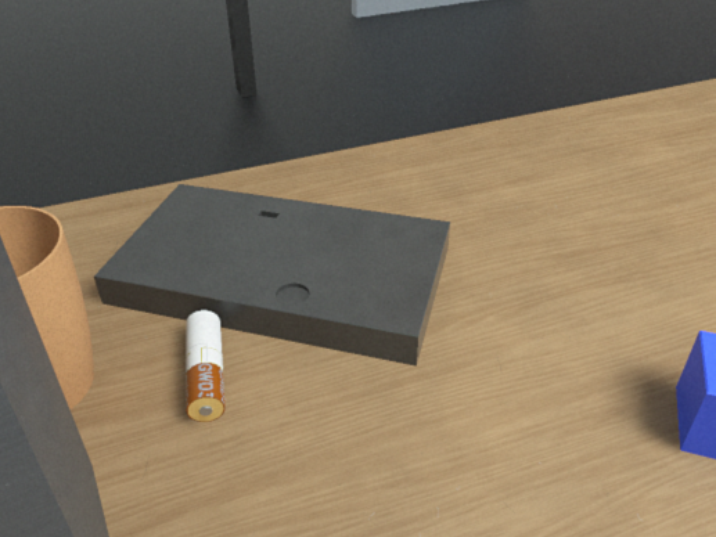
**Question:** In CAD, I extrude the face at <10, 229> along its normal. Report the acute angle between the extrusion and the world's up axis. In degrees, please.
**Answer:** ~89°

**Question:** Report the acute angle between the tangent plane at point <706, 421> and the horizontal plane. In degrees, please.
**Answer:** ~90°

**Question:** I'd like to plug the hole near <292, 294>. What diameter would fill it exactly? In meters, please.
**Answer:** ~0.02 m

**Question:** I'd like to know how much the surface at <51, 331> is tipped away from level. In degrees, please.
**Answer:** ~88°

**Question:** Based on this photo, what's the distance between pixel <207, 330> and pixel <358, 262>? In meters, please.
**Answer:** ~0.11 m

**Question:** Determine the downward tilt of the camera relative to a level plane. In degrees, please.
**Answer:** ~38°

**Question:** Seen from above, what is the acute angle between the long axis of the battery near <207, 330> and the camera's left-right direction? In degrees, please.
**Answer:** ~78°

